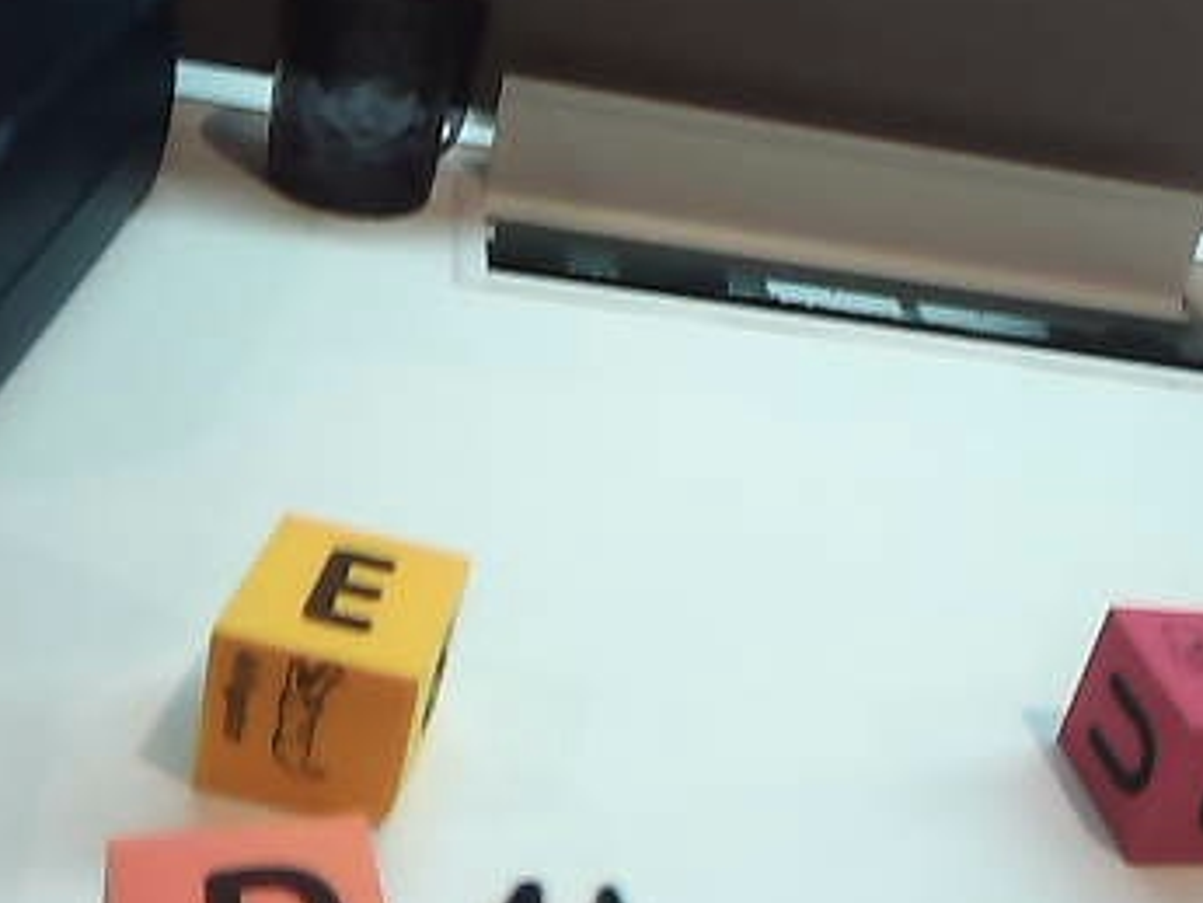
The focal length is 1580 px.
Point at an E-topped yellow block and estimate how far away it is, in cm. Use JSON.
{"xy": [326, 657], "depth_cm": 37.0}
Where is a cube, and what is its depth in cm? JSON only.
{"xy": [1201, 744], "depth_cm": 42.7}
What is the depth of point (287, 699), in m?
0.376
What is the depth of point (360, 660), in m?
0.371
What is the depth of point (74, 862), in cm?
36.5
